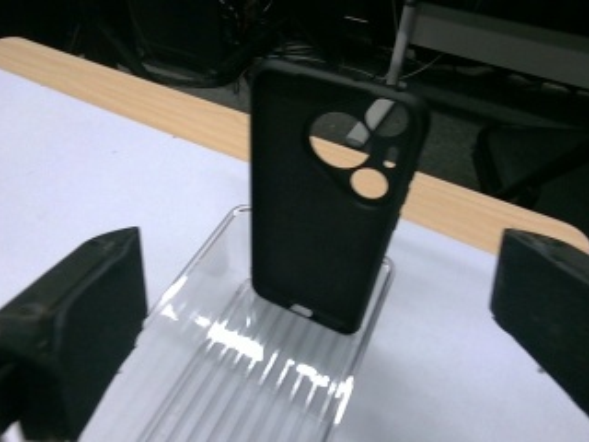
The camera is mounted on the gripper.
the tray @ column 262, row 369 observed depth:
24.8 centimeters.
line length the tray @ column 262, row 369 to the spot at column 265, row 273:
5.9 centimeters.
depth to the case @ column 326, row 210:
20.8 centimeters.
far object the spot at column 116, row 218 vs the spot at column 265, row 273:
The spot at column 116, row 218.
depth gap the spot at column 151, row 126 vs the spot at column 400, row 380:
20.5 centimeters.
the spot at column 76, row 162 distance from viewpoint:
37.4 centimeters.
measured depth of the spot at column 172, row 78:
168.0 centimeters.
